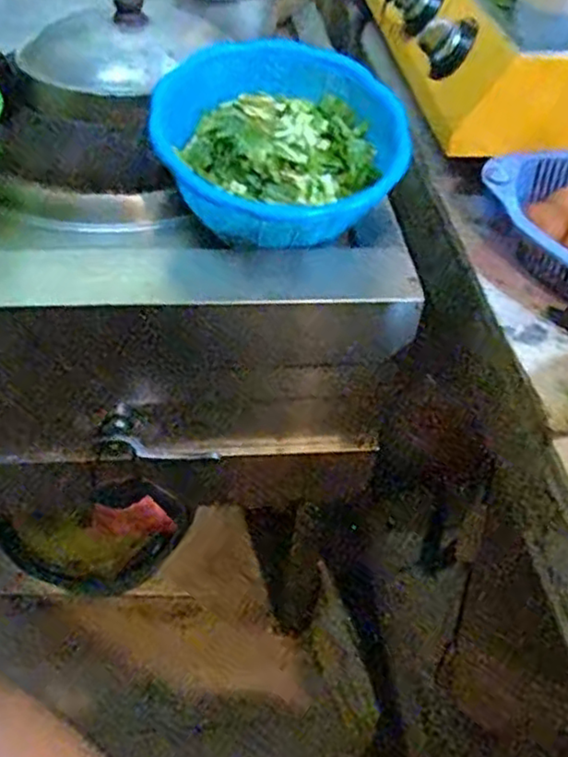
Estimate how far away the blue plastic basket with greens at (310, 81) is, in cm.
63.3
